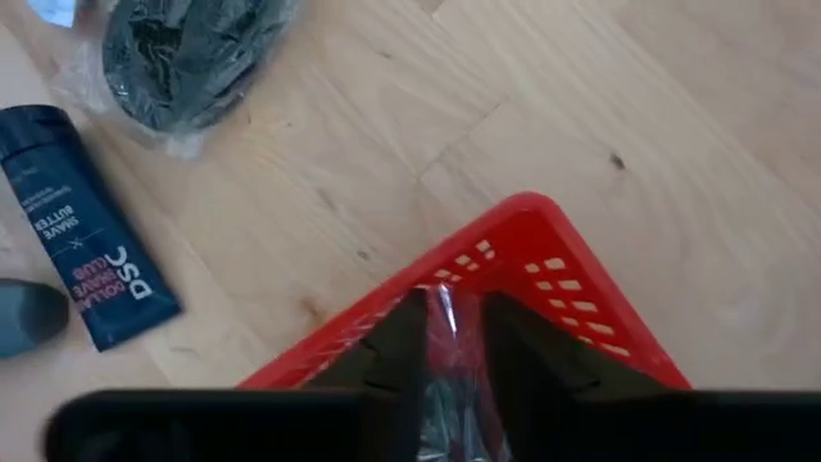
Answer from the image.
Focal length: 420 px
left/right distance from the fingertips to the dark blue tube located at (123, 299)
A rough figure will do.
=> Left: 13cm.
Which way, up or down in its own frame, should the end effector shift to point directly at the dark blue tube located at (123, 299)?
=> Down.
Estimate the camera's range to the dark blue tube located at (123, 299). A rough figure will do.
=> Around 18cm.
